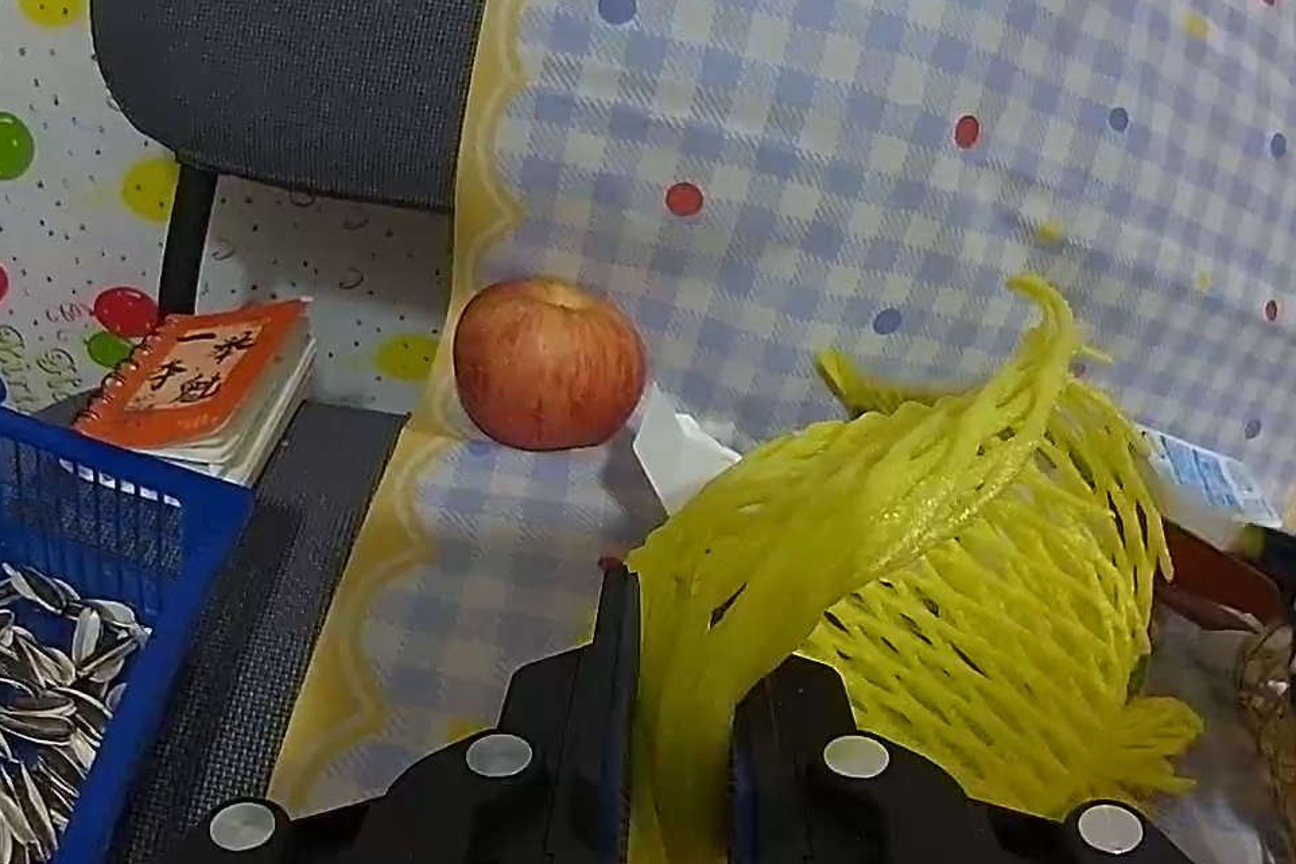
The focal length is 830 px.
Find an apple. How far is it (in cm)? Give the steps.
Location: (546, 361)
Endpoints: (453, 364), (644, 364)
Span in pixels = 644 - 453 = 191 px
Actual span: about 8.0 cm
Depth = focal length * actual span / span in pixels = 830 * 8.0 / 191 = 34.8 cm
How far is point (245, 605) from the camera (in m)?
0.238
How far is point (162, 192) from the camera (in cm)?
41.6
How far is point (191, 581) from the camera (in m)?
0.175
